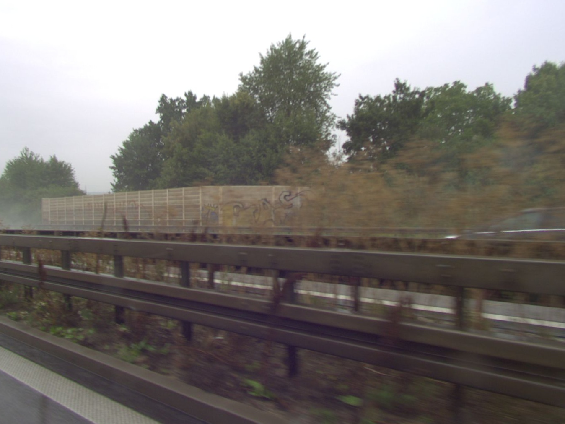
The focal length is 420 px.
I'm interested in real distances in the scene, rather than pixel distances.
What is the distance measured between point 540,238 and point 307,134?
31849 millimetres

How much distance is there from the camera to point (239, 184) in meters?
34.5

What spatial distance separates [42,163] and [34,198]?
9913 millimetres

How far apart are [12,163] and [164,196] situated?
54.8 m

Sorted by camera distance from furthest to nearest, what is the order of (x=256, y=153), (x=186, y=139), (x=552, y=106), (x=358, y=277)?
1. (x=186, y=139)
2. (x=256, y=153)
3. (x=552, y=106)
4. (x=358, y=277)

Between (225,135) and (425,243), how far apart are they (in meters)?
35.6

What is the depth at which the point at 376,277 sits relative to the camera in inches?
120

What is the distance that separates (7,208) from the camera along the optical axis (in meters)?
67.5

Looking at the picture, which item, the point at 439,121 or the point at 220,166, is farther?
the point at 439,121

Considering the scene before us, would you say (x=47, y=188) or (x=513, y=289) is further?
(x=47, y=188)

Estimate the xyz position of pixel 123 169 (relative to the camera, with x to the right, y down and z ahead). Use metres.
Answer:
(-22.72, -5.92, 57.42)

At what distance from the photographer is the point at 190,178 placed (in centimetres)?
3609

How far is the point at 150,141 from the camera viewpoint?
6382 centimetres

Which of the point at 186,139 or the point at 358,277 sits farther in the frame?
the point at 186,139

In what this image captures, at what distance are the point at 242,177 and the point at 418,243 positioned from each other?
30322 mm

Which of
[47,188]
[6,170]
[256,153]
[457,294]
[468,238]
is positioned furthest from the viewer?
[6,170]

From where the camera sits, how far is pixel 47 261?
8.61 metres

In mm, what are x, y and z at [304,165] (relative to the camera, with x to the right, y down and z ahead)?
(1864, -3926, 36891)

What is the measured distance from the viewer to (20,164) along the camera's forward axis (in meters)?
72.5

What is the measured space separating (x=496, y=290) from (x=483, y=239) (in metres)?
1.13

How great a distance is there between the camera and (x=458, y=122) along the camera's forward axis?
135 feet

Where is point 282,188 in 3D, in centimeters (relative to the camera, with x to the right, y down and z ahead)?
(-7, -175, 3277)

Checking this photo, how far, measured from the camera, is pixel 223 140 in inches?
1386
